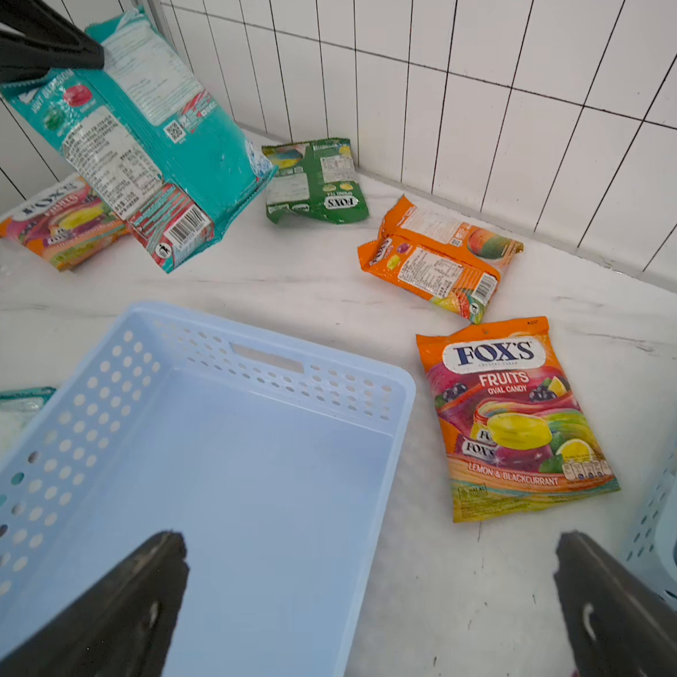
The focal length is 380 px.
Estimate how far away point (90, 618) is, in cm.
6.6
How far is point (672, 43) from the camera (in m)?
0.334
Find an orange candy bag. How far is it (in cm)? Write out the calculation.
Pixel: (525, 456)
Edges: (499, 322), (538, 510)
Size in the image = √((538 - 499)² + (510 - 322)²) = 192 px
Physical size ≈ 16.5 cm
Distance from the camera = focal length · physical size / size in the image = 380 · 16.5 / 192 = 32.7 cm
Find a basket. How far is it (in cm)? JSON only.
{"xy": [227, 432], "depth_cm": 34.3}
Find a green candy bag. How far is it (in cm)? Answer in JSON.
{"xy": [315, 189], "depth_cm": 52.2}
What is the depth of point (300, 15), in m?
0.509
